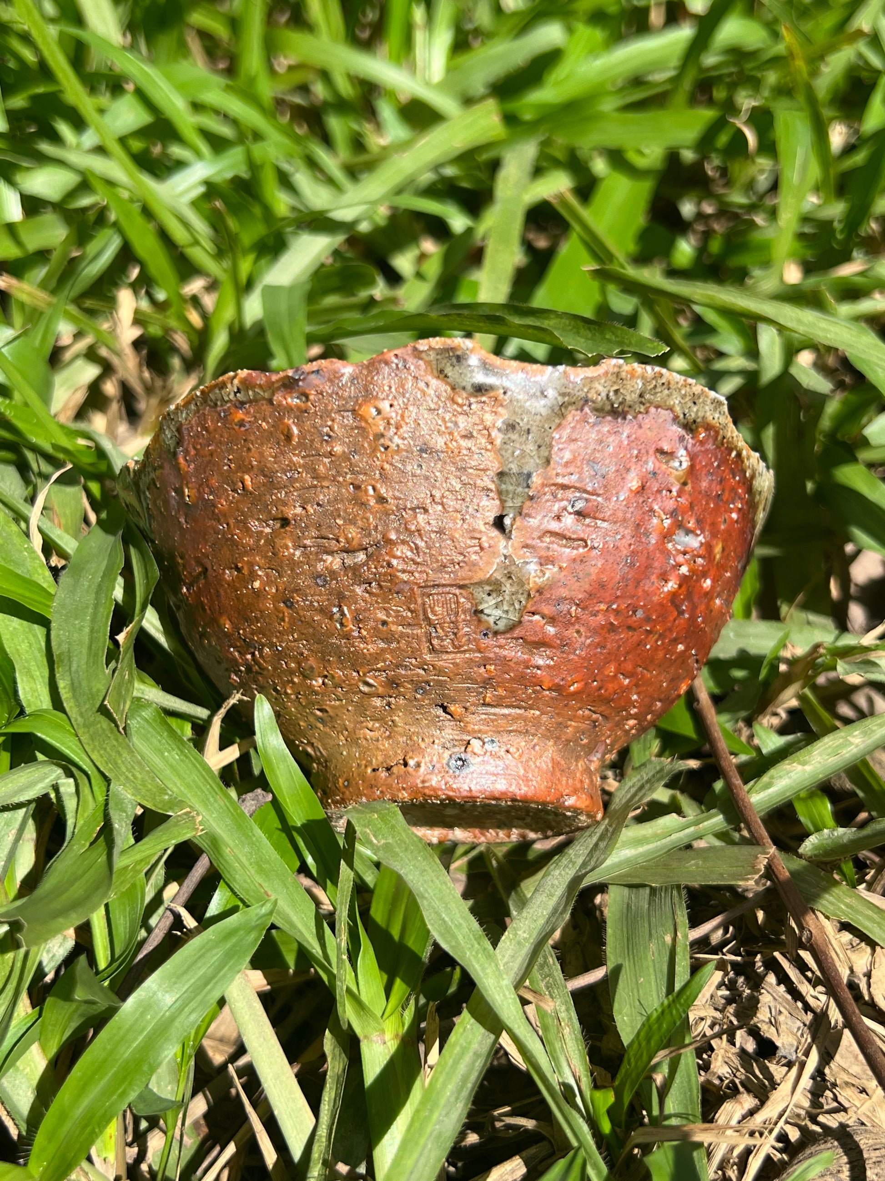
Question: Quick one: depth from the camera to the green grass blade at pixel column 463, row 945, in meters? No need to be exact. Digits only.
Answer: 0.19

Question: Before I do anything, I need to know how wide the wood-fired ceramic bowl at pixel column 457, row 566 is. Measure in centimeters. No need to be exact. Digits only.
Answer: 8

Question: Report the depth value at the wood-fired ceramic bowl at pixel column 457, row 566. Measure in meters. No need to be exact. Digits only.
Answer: 0.19

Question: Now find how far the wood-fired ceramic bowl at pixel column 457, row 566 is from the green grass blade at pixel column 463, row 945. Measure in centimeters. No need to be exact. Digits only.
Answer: 5

